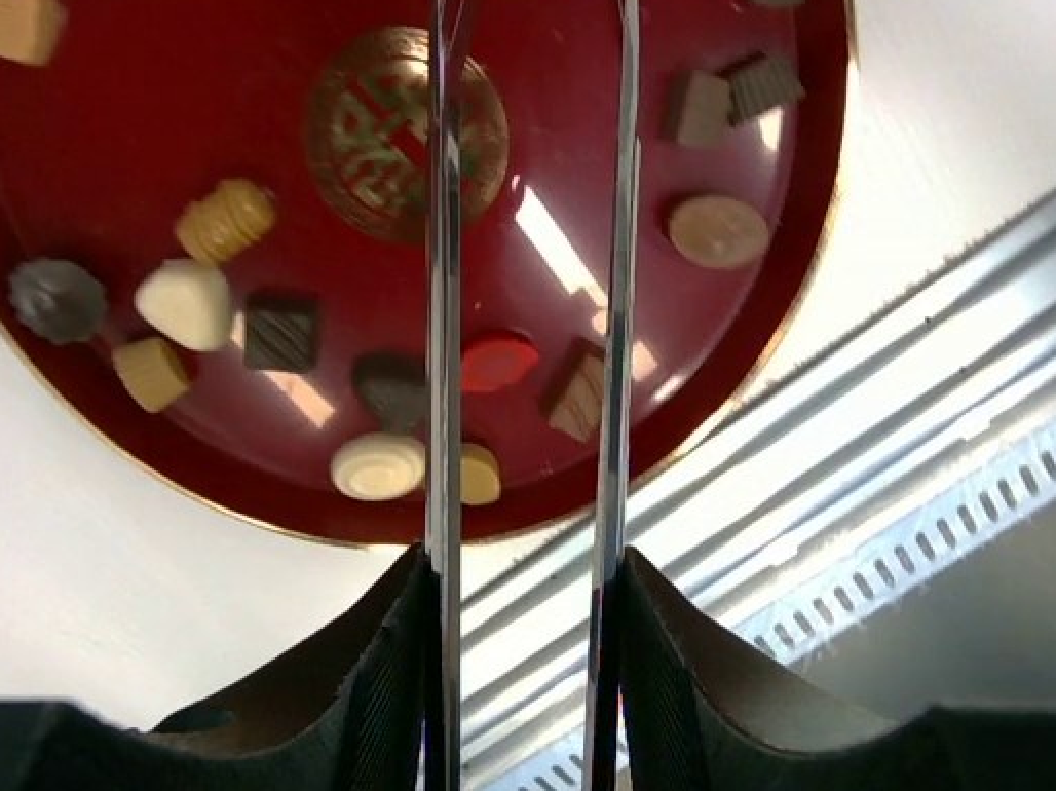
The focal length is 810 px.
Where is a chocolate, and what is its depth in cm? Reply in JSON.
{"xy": [56, 298], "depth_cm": 27.0}
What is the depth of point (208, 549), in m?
0.34
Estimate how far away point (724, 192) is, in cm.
29.6
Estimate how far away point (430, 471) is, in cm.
23.1
